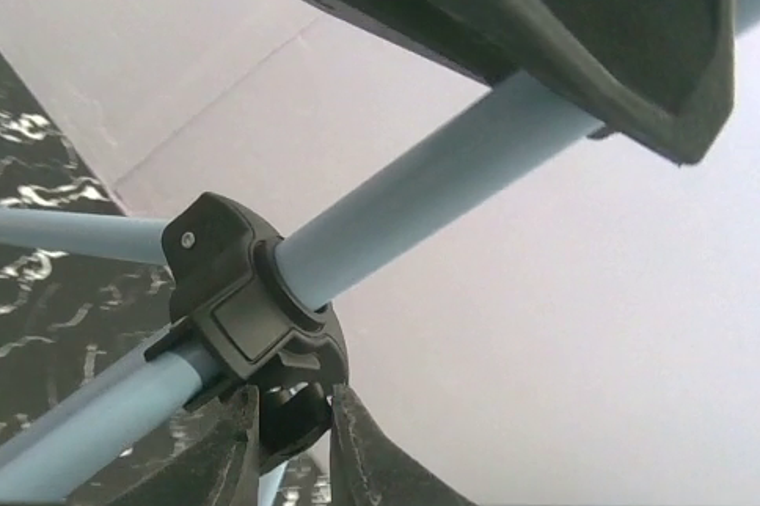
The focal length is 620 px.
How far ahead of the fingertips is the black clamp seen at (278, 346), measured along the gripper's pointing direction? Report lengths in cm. Approx. 0.5 centimetres.
